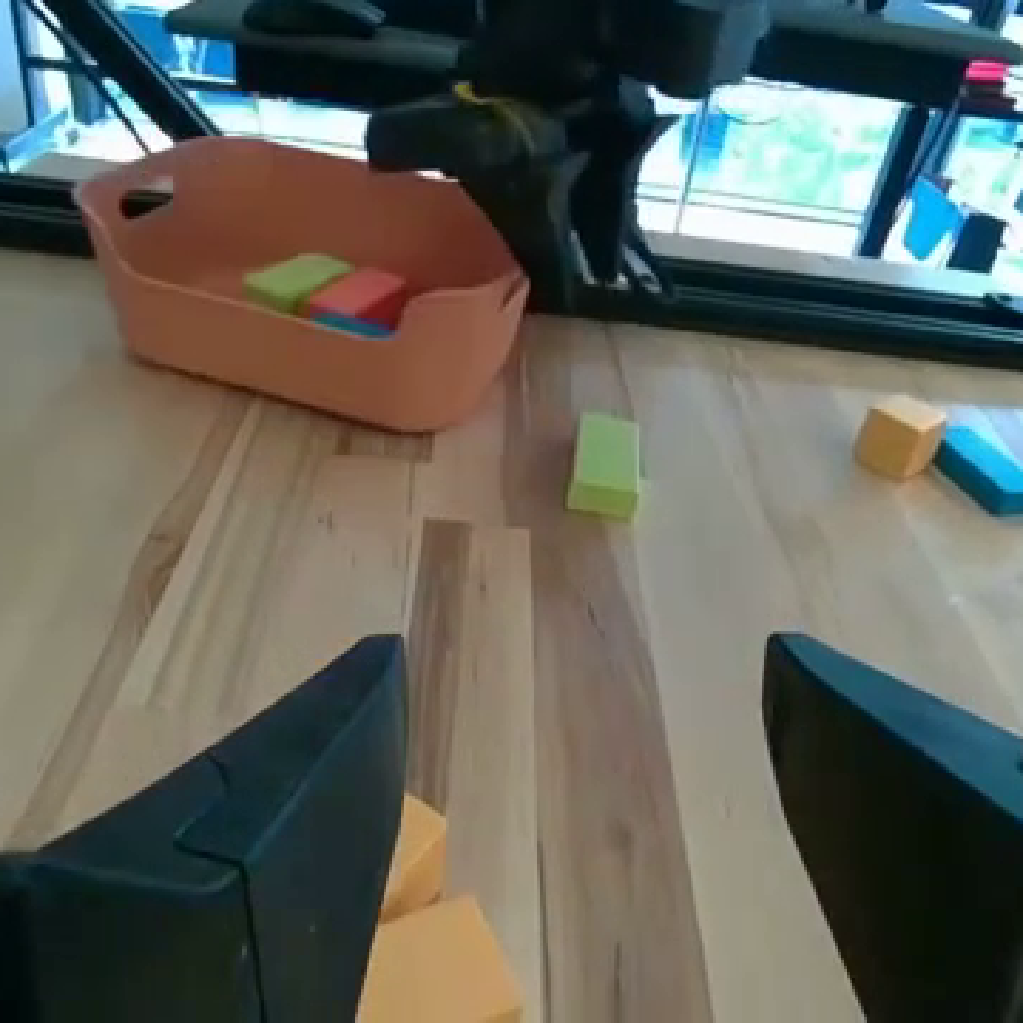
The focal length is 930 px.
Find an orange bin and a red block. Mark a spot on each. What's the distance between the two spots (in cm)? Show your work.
Orange bin: pixel (274, 200), depth ≈ 50.3 cm
Red block: pixel (367, 296), depth ≈ 46.8 cm
Difference across the image ≈ 8.3 cm
Depth difference = 50.3 − 46.8 = 3.5 cm
Straight-line distance = √(difference across the image² + depth difference²) = √(8.3² + 3.5²) = 9.0 cm
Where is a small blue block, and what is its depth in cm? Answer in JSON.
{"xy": [998, 484], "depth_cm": 44.3}
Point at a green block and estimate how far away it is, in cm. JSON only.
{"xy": [609, 450], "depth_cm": 41.8}
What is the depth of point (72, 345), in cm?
45.8
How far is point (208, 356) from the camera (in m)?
0.432
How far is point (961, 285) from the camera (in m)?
0.659
